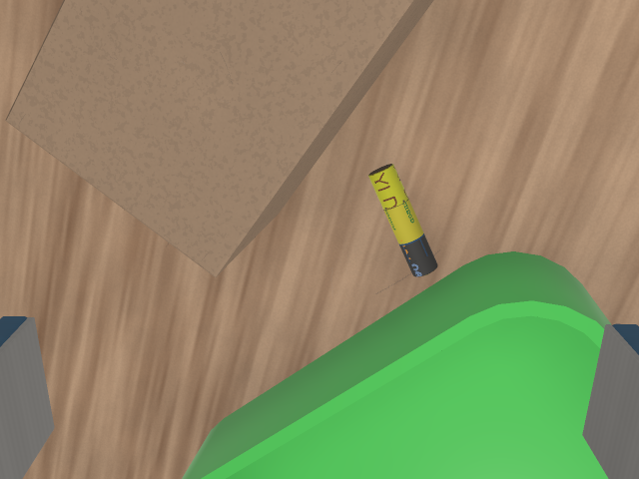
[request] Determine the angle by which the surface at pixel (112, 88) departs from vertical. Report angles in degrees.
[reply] 90
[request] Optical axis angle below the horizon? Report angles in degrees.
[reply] 70
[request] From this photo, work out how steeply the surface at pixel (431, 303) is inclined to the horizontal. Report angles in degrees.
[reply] 90
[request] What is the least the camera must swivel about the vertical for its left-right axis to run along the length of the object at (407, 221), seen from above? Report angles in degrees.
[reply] 65
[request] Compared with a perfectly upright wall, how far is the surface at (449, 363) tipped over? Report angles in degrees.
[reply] 90
